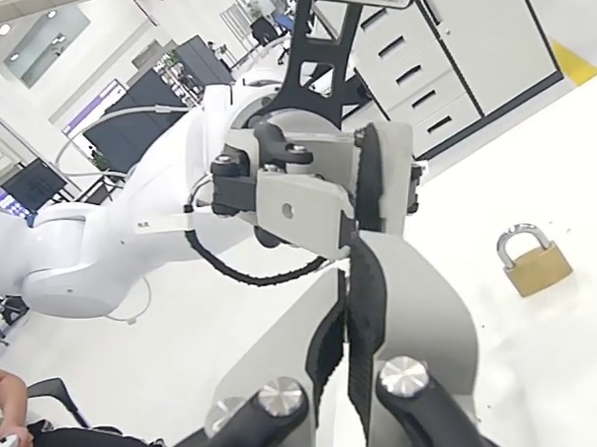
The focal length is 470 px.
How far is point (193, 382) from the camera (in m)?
2.412
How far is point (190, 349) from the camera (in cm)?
272.2
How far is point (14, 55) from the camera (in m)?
5.768
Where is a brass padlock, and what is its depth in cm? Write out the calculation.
Position in the image: (535, 268)
Edges: (506, 272), (552, 243)
Span in pixels = sqrt((552 - 506)**2 + (272 - 243)**2) = 54 px
Real span ~ 4.2 cm
Distance from the camera = focal length * real span / span in pixels = 470 * 4.2 / 54 = 36.6 cm
